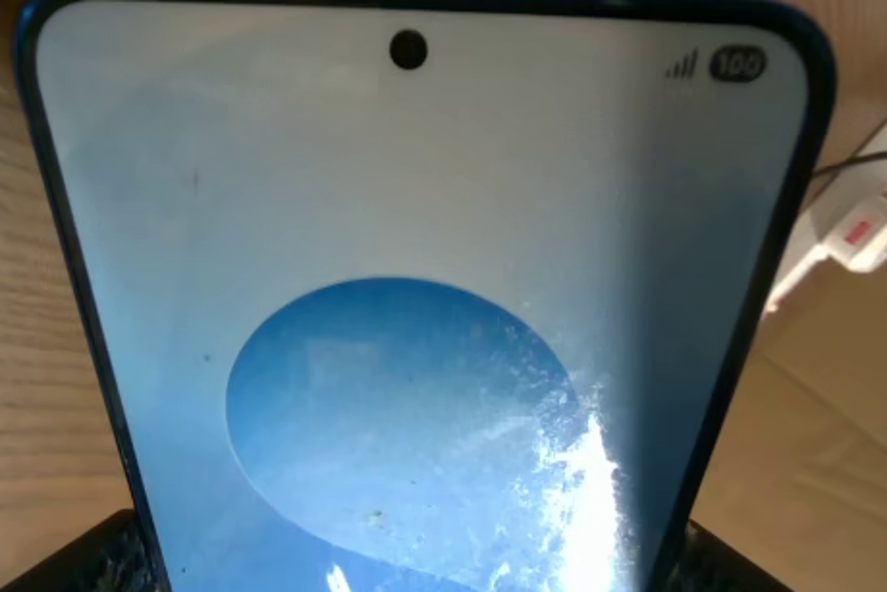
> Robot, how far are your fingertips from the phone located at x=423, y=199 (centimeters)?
5.7 centimeters.
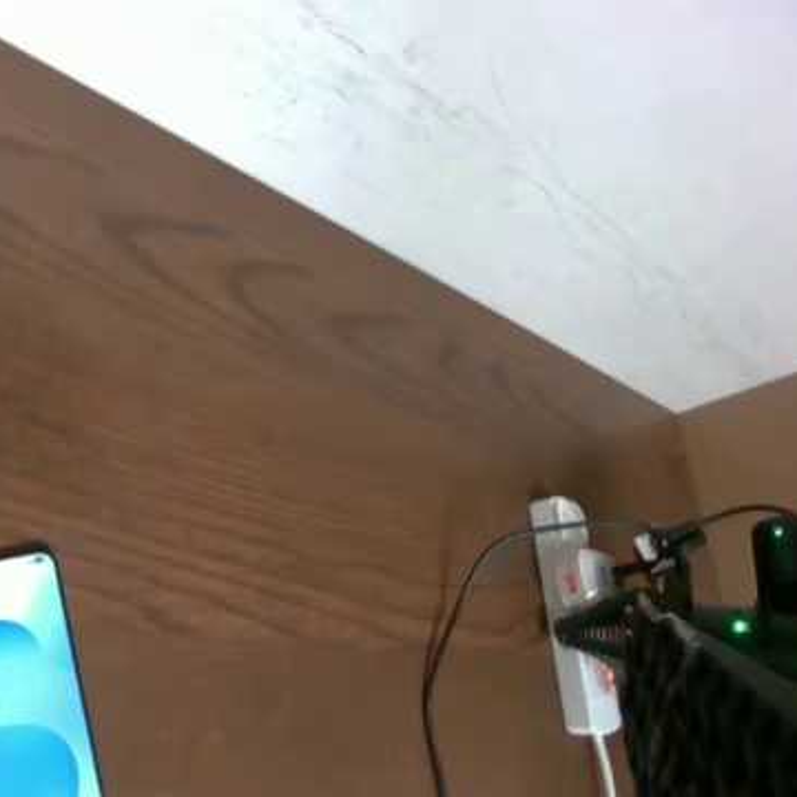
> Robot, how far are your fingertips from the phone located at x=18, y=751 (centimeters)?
28.0 centimeters.
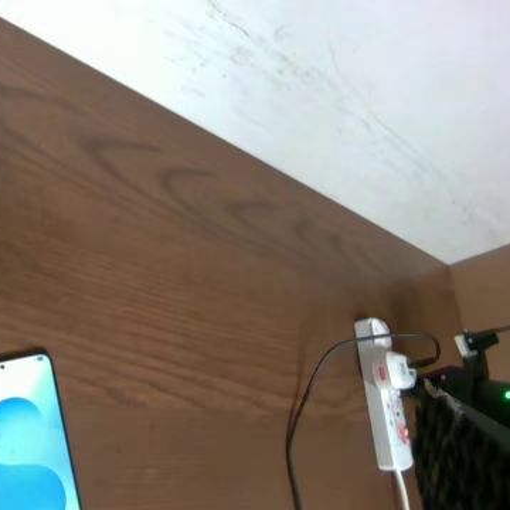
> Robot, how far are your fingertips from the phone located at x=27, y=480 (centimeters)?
28.0 centimeters.
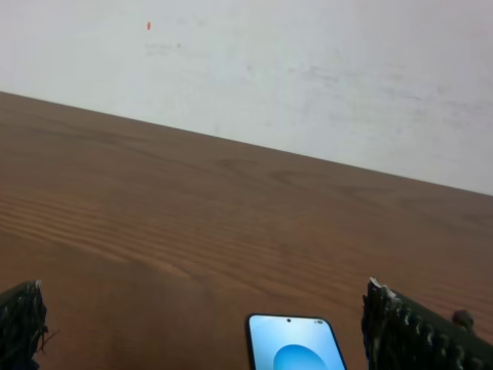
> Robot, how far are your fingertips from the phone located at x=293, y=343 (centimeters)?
21.3 centimeters.
